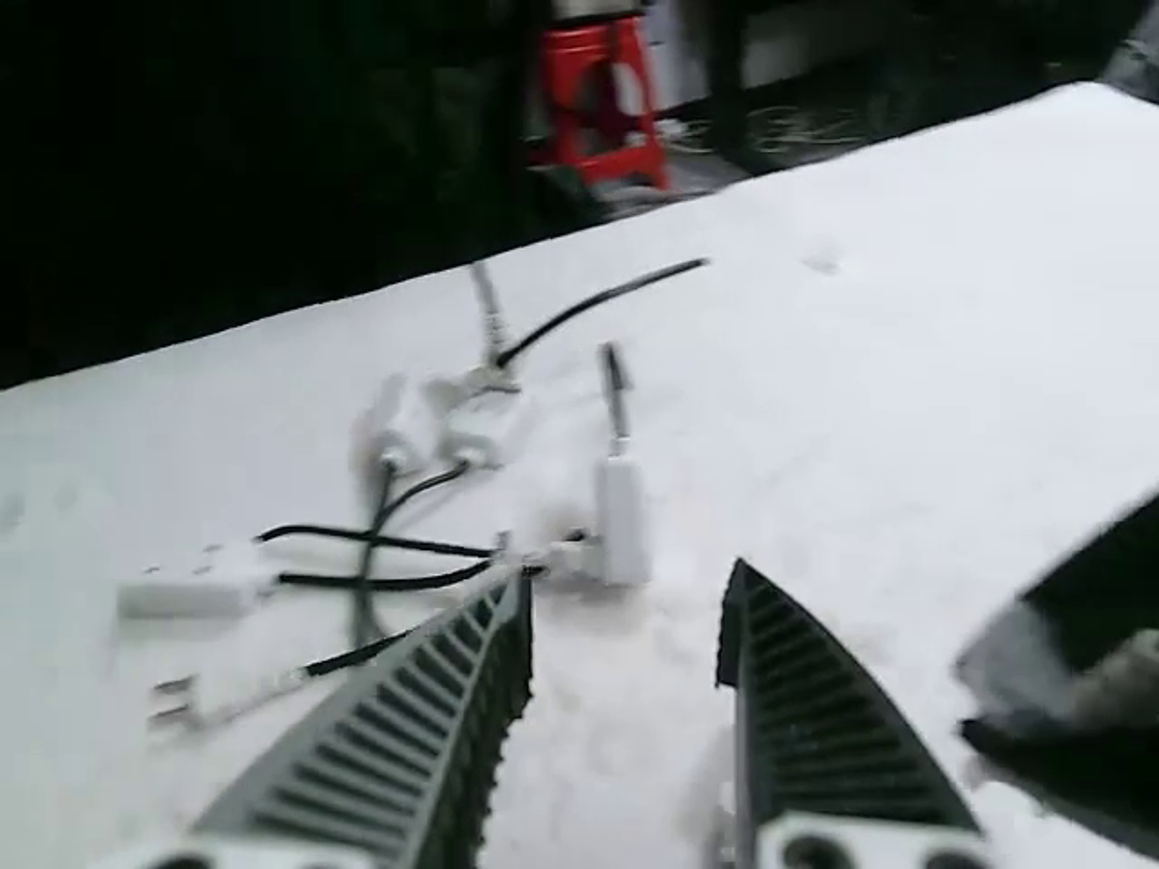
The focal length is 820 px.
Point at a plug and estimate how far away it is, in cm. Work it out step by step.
Pixel: (223, 580)
Edge pixels: (196, 554), (196, 616)
Size in the image = 616 - 554 = 62 px
Actual size ≈ 2.5 cm
Depth = focal length * actual size / size in the image = 820 * 2.5 / 62 = 33.1 cm
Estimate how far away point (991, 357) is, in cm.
42.3
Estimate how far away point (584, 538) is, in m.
0.344
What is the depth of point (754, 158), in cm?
183.6
